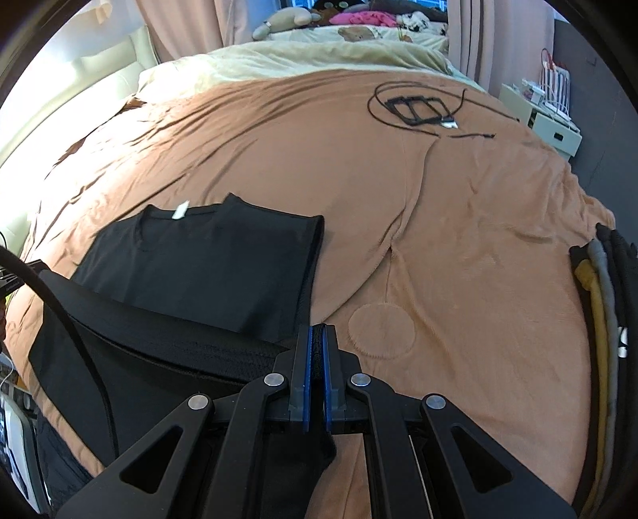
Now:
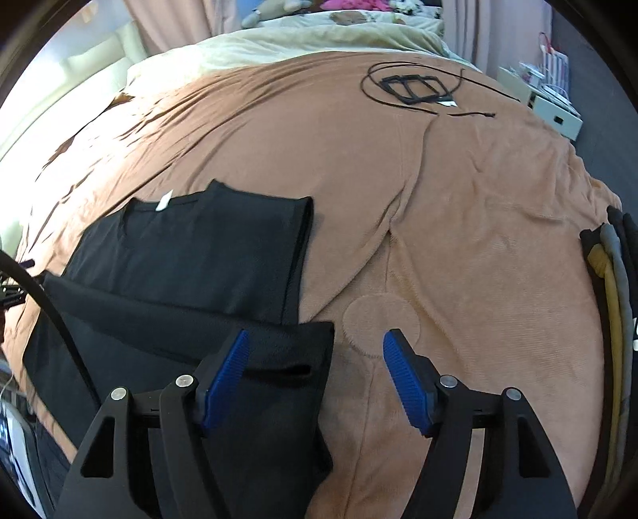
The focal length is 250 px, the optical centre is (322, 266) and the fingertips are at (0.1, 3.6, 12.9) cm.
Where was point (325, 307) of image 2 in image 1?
[334, 312]
